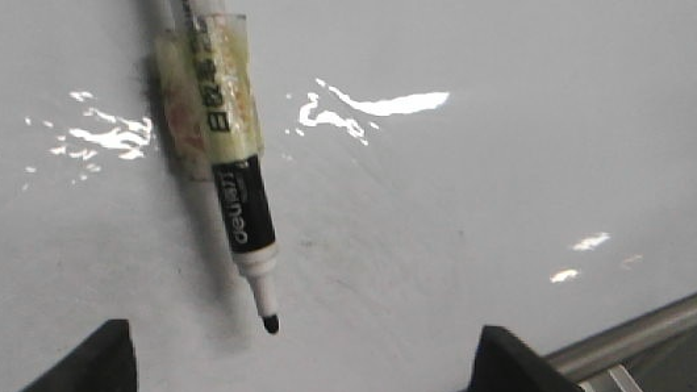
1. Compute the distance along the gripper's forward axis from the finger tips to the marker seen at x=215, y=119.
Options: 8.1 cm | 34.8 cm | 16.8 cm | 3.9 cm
8.1 cm
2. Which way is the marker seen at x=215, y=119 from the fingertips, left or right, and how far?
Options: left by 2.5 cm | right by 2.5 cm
left by 2.5 cm
